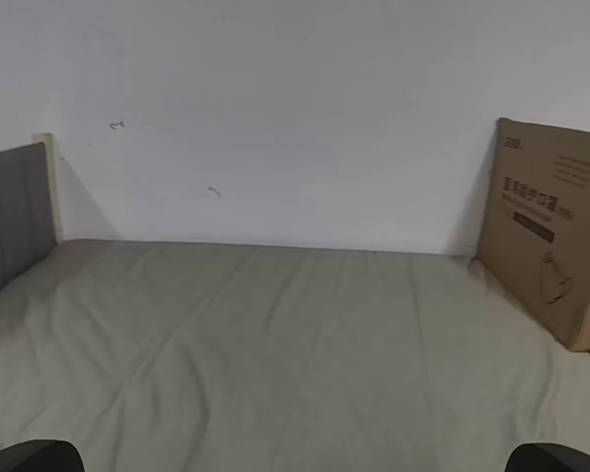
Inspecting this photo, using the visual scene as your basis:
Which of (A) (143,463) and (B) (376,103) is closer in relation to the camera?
(A) (143,463)

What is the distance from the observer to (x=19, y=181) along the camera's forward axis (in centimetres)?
93.5

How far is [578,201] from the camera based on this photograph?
2.434 feet

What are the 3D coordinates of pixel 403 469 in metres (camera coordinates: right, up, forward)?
(0.147, -0.314, 0.434)

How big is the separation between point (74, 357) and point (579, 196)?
1.141m

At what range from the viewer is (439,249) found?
50.07 inches

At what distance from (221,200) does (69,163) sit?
0.563 m

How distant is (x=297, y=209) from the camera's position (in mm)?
1225

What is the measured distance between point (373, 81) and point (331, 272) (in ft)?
1.967

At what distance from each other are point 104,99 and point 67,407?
97.9 centimetres

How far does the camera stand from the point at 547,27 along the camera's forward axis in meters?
0.998

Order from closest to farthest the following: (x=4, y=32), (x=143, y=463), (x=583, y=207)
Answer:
(x=143, y=463)
(x=583, y=207)
(x=4, y=32)

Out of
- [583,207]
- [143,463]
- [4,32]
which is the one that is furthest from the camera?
[4,32]

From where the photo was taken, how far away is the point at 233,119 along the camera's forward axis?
113.2 centimetres

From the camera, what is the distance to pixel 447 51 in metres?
1.058

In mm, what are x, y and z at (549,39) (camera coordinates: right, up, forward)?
(872, 699, 1015)

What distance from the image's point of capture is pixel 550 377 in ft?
2.027

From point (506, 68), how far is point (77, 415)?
4.771 ft

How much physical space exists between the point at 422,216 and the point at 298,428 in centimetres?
91.4

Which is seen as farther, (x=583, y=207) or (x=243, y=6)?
(x=243, y=6)

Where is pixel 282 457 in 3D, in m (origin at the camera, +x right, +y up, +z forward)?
(-0.017, -0.296, 0.450)

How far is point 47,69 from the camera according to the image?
3.434ft

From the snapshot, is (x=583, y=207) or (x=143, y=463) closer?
(x=143, y=463)
